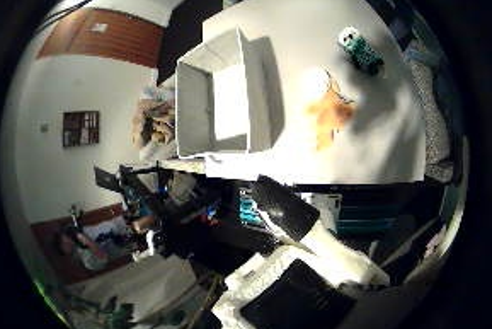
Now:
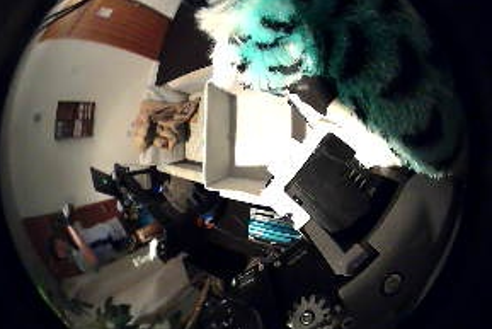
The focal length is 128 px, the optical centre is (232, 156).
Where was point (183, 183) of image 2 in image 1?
[185, 179]
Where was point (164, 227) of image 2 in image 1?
[160, 219]
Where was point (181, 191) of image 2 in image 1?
[183, 188]
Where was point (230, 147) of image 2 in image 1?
[209, 121]
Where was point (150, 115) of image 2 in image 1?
[145, 111]
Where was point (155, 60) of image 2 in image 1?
[154, 68]
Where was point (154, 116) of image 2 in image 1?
[149, 113]
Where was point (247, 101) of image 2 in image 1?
[221, 76]
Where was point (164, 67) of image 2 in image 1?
[163, 73]
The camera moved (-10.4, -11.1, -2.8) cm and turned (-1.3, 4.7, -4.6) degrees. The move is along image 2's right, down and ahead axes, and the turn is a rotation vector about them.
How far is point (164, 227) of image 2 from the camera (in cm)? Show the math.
Same point in image 1: (160, 219)
Lens distortion: too large to triangulate
Estimated depth ≈ 65.2 cm
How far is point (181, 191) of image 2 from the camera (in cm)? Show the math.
Same point in image 1: (183, 188)
Lens distortion: small
With the camera's turn undone = (183, 188) rotated by (1.3, -4.7, 4.6) degrees = (168, 181)
Parallax in x = 168 - 181 = -13 px
Pixels from centre = 168 - 232 = -64 px
Depth = (focal length · move right - pixels from centre · move ahead) / parallax = (128 · (-10.4) - (-64) · (-2.8)) / (-13) = (-1331.2 - 179.2) / (-13) = -1510.4 / (-13) = 116.2 cm
